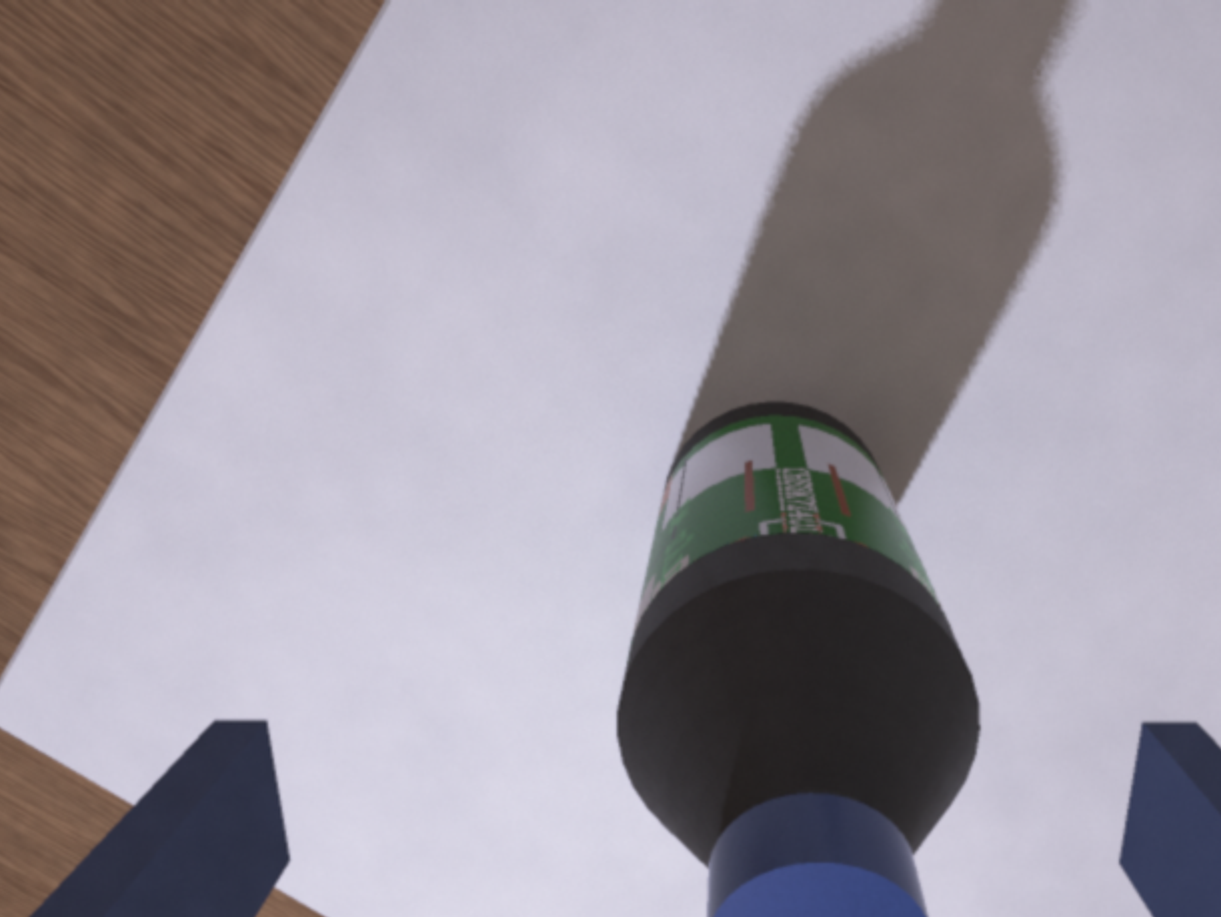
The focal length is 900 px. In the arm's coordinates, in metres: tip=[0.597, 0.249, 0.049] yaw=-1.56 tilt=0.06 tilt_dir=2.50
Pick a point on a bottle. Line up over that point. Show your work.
Bottle: pixel (795, 691)
Going straight down, the gripper lands at: (709, 653)
Gap right in the picture: about 0.013 m
Gap up in the picture: about -0.001 m
Picture right, in the arm's axes = (cos(yaw), sin(yaw)) = (cos(-1.56), sin(-1.56)) = (0.011, -1.000)
Picture up, in the arm's axes = (-sin(yaw), cos(yaw)) = (1.000, 0.011)
Move = gap right * picture right + gap up * picture up = 0.013 * (0.011, -1.000) + (-0.001) * (1.000, 0.011) = (-0.001, -0.013) m
Goal = tip + move = (0.597, 0.249) + (-0.001, -0.013) = (0.596, 0.236) m
Length of the move = sqrt((-0.001)^2 + (-0.013)^2) = 0.013 m
Lined up before the move (within 0.02 m)? 0.013 < 0.02, so yes
